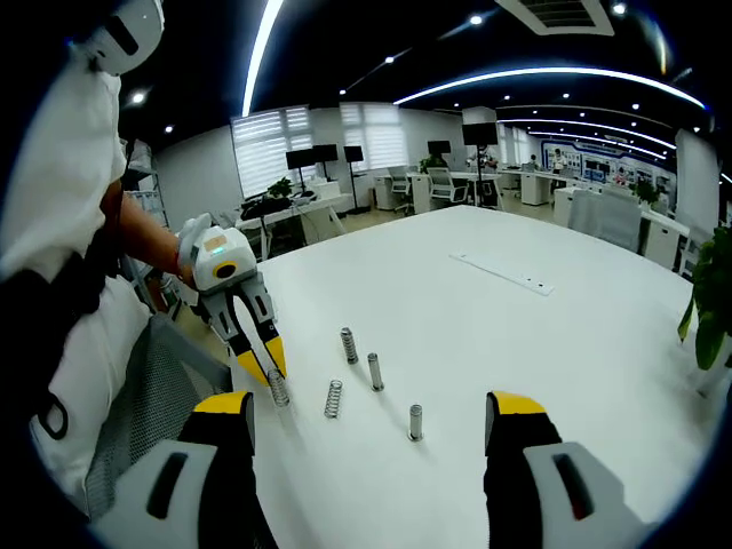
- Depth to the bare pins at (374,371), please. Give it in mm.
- approx. 273 mm
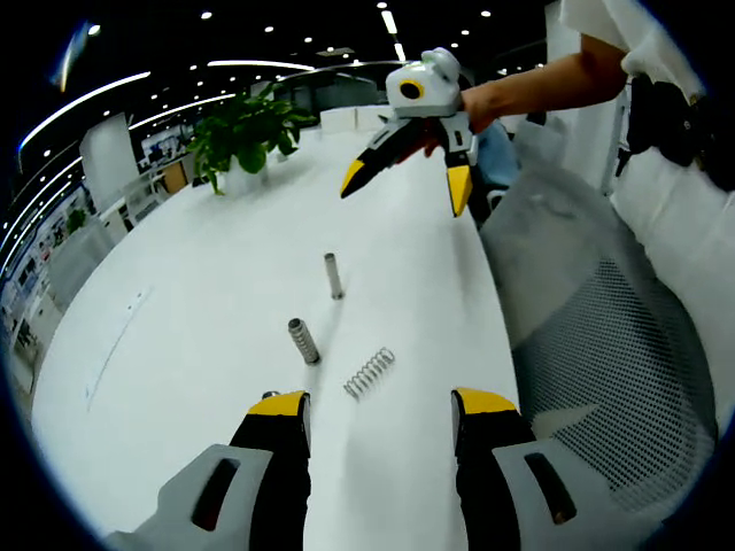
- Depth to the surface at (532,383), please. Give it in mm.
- approx. 206 mm
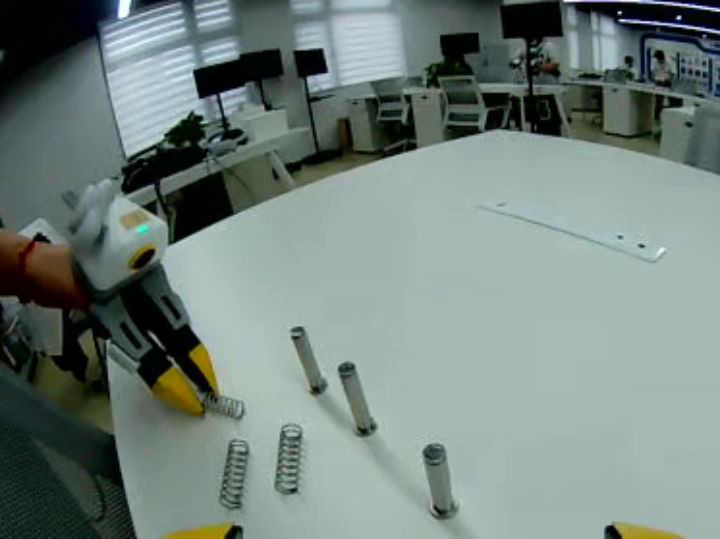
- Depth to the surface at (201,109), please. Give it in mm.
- approx. 4197 mm
